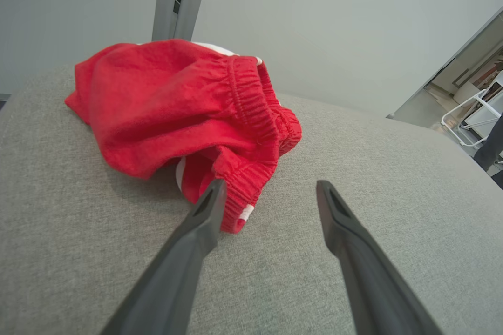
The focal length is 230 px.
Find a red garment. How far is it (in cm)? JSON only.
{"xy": [174, 100], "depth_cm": 12.5}
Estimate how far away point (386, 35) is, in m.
0.685
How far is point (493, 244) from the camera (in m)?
0.353
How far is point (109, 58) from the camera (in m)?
0.166
